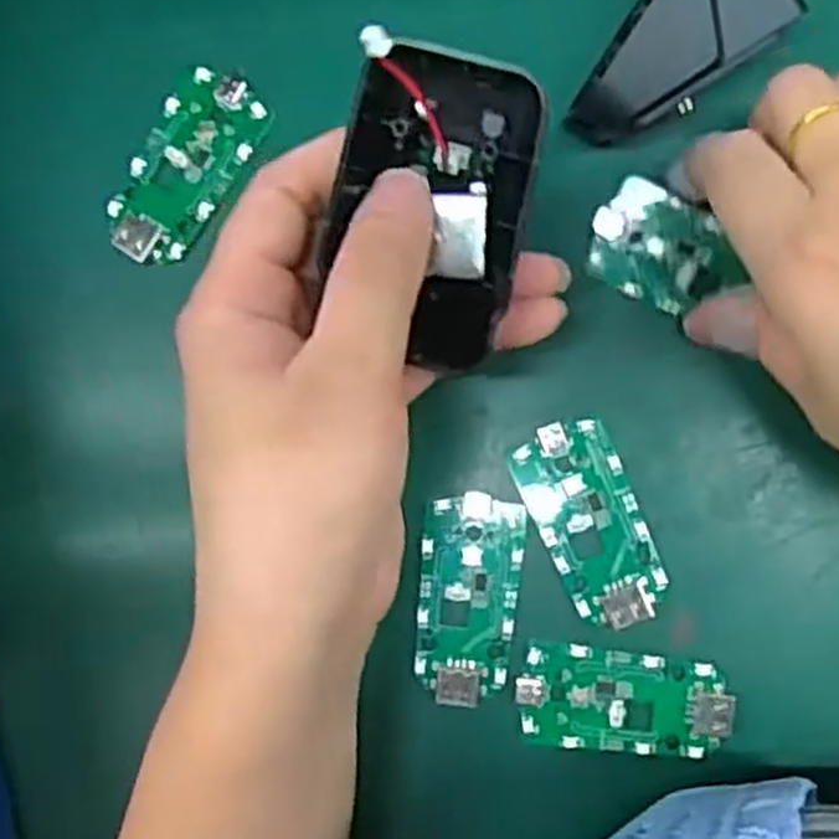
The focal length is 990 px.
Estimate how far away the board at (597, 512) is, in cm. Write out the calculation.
Edge pixels: (546, 424), (637, 624)
True size ~ 6.7 cm
Apparent size = sqrt((637 - 546)**2 + (624 - 424)**2) = 220 px
Distance = focal length * true size / apparent size = 990 * 6.7 / 220 = 30.1 cm
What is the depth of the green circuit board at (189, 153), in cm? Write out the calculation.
Edge pixels: (240, 76), (133, 262)
True size ~ 6.8 cm
Apparent size = sqrt((240 - 133)**2 + (262 - 76)**2) = 215 px
Distance = focal length * true size / apparent size = 990 * 6.8 / 215 = 31.3 cm
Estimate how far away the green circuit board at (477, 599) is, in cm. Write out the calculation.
Edge pixels: (479, 491), (457, 707)
True size ~ 6.7 cm
Apparent size = sqrt((479 - 457)**2 + (707 - 491)**2) = 217 px
Distance = focal length * true size / apparent size = 990 * 6.7 / 217 = 30.6 cm
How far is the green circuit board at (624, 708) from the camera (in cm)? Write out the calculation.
Edge pixels: (513, 687), (734, 719)
True size ~ 6.8 cm
Apparent size = sqrt((734 - 513)**2 + (719 - 687)**2) = 223 px
Distance = focal length * true size / apparent size = 990 * 6.8 / 223 = 30.2 cm
